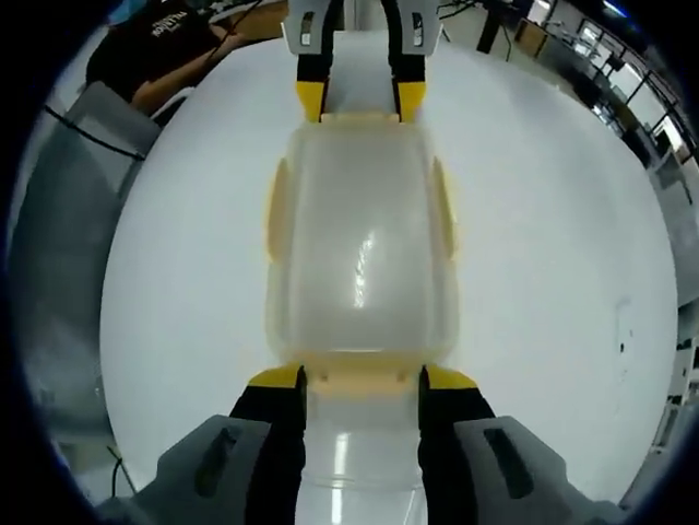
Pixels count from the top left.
(1) For my depth test, please say which of pixel [523, 137] and pixel [350, 194] is the farther object.
Solution: pixel [523, 137]
(2) For my depth test, please say which of pixel [509, 280] and pixel [350, 380] is the farther object.
Solution: pixel [509, 280]
(3) For my depth test, please say which of pixel [484, 245] and pixel [433, 81] is the farther object.
Solution: pixel [433, 81]
(4) How far would I have to move to get from pixel [350, 194] to pixel [194, 330] in a straight line?
Solution: 14.5 cm
